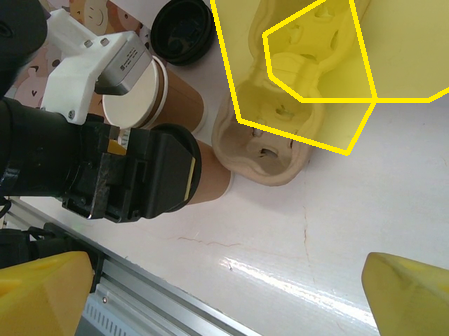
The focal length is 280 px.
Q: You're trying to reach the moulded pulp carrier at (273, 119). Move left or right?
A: Right.
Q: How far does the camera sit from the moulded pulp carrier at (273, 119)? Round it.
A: 30 cm.
